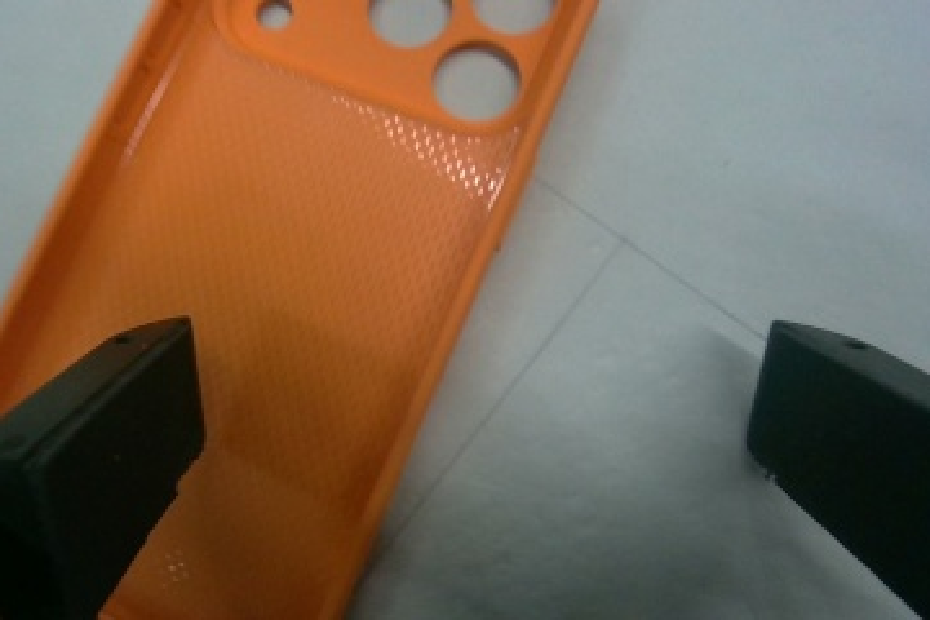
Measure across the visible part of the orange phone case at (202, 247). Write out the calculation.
Actual size ~ 8.0 cm
Endpoints: (62, 189), (448, 351)
Size in the image = sqrt((448 - 62)**2 + (351 - 189)**2) = 419 px
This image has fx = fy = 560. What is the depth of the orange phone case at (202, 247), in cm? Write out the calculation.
Depth = focal length * actual size / size in the image = 560 * 8.0 / 419 = 10.7 cm
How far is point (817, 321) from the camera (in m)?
0.100
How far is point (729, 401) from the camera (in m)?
0.099
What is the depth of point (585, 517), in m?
0.098
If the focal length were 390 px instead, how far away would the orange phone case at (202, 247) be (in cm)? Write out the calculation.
Depth = focal length * actual size / size in the image = 390 * 8.0 / 419 = 7.4 cm
